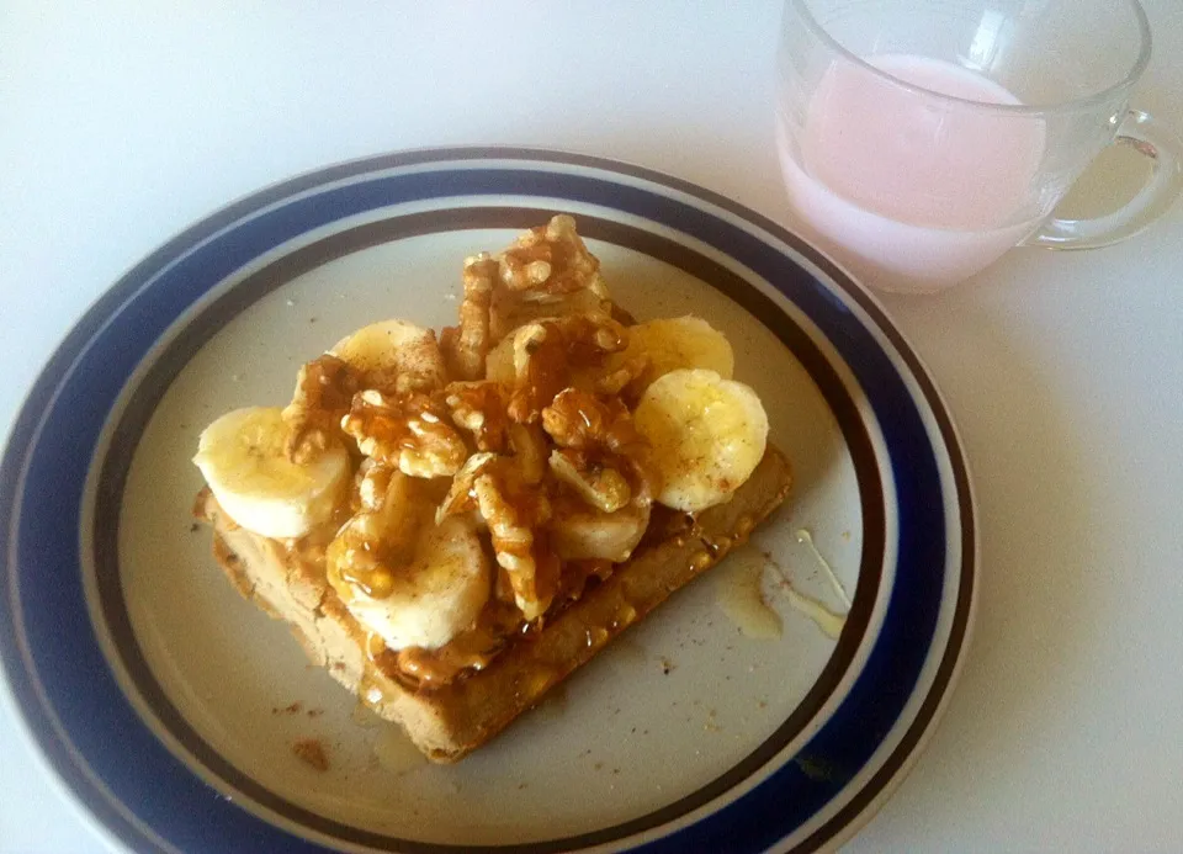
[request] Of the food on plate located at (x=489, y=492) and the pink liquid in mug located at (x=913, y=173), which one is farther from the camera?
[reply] pink liquid in mug
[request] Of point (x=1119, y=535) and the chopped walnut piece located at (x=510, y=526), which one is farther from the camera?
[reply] point (x=1119, y=535)
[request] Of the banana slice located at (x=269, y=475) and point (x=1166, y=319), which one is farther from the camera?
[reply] point (x=1166, y=319)
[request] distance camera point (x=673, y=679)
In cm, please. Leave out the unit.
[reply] 25.5
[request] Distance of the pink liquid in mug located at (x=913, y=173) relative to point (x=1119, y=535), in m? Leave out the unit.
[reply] 0.100
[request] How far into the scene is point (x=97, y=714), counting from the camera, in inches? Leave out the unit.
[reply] 9.1
